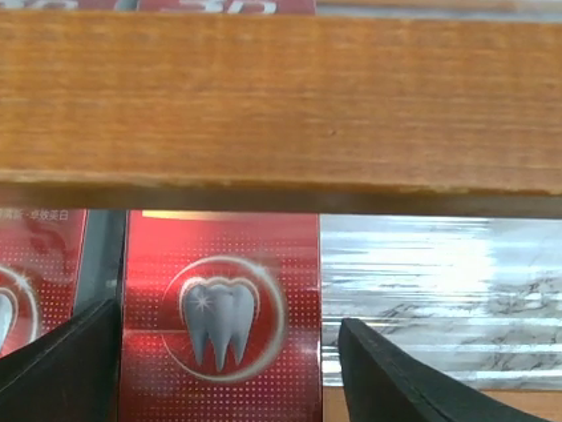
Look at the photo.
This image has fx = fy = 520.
Q: Is the rail near (243, 105) within a radius of 10 in around the gripper fingertips?
A: yes
Q: How far apart are the fingertips and the red toothpaste carton near (221, 405)?
A: 1.2 in away.
